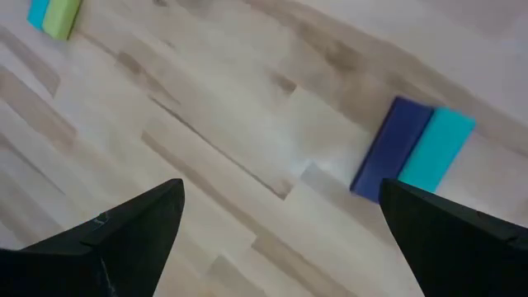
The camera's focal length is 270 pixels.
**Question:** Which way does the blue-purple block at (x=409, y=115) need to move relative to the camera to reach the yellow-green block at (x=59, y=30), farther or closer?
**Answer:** farther

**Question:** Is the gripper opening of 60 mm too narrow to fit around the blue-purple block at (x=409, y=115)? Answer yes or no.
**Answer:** no

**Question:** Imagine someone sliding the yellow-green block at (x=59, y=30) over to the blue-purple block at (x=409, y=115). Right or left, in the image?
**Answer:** right

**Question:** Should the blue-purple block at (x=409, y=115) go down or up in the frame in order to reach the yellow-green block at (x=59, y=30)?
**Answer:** up

